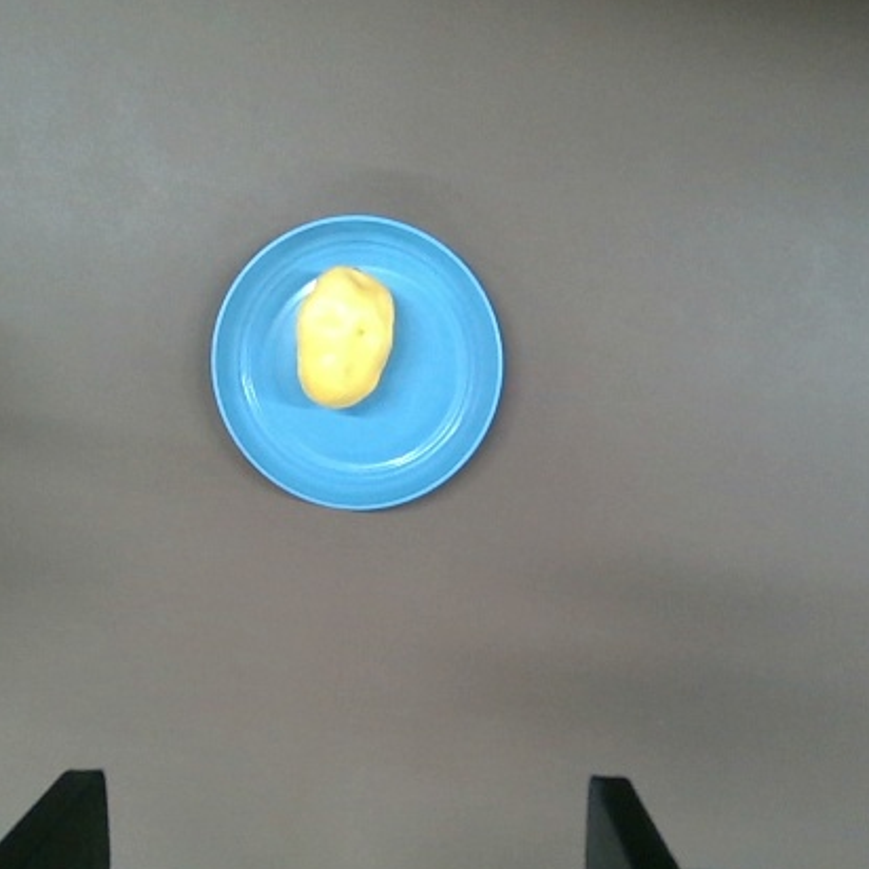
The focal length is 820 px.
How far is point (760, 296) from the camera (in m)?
0.58
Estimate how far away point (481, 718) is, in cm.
64.3
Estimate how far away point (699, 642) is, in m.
0.63
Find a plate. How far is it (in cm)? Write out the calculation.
Location: (382, 452)
Endpoints: (357, 216), (357, 509)
Size in the image = 509 - 216 = 293 px
Actual size ≈ 20.3 cm
Distance from the camera = focal length * actual size / size in the image = 820 * 20.3 / 293 = 56.8 cm
